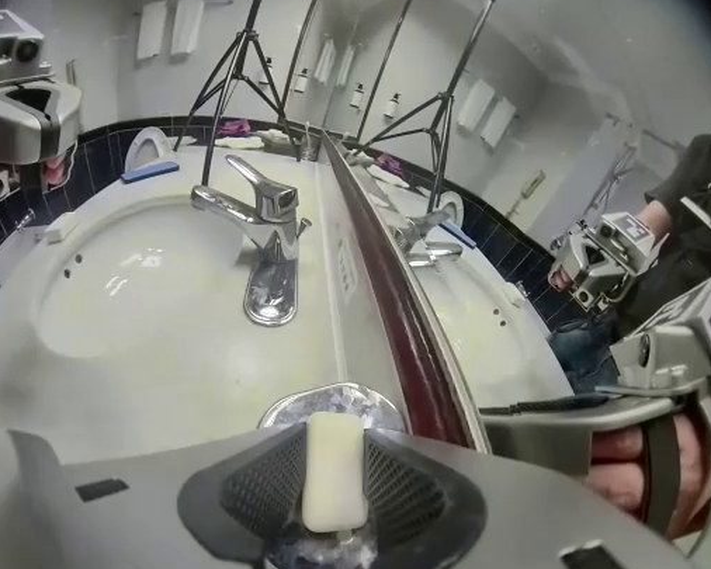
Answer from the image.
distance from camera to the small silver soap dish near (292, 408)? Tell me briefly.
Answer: Along the camera's viewing axis, the small silver soap dish near (292, 408) is 10.2 cm out.
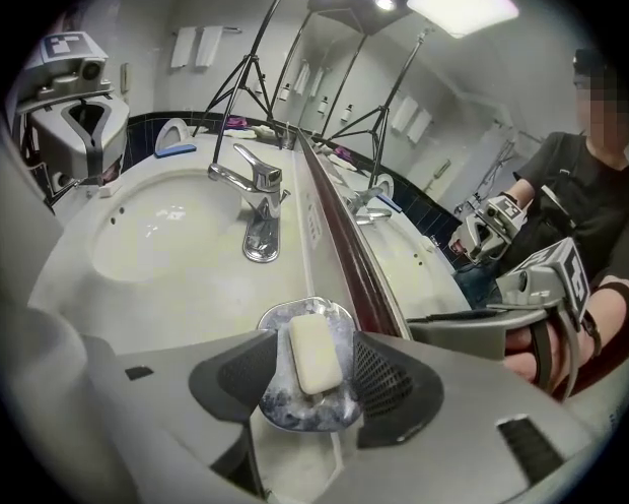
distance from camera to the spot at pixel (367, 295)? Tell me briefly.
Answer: Along the camera's viewing axis, the spot at pixel (367, 295) is 12.3 cm out.
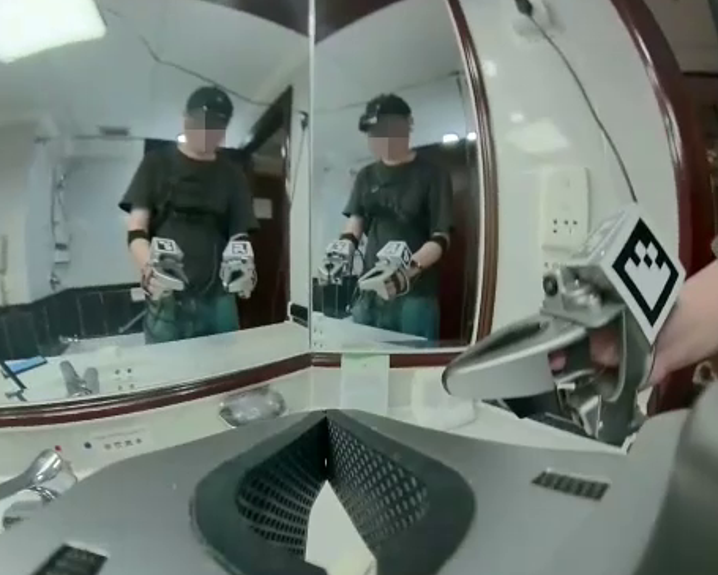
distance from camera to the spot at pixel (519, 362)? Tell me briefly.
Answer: Along the camera's viewing axis, the spot at pixel (519, 362) is 13.5 cm out.
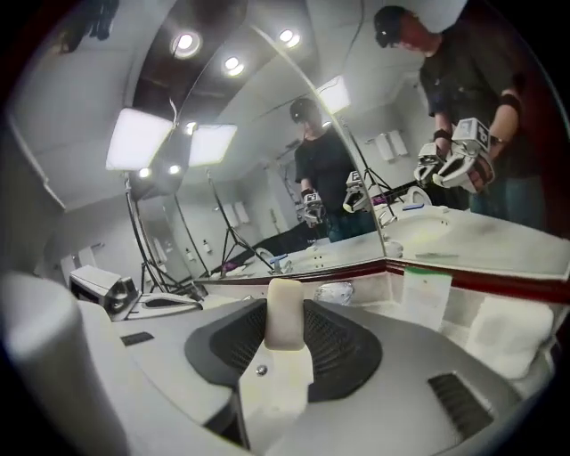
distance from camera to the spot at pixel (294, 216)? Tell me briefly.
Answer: Along the camera's viewing axis, the spot at pixel (294, 216) is 236.9 cm out.
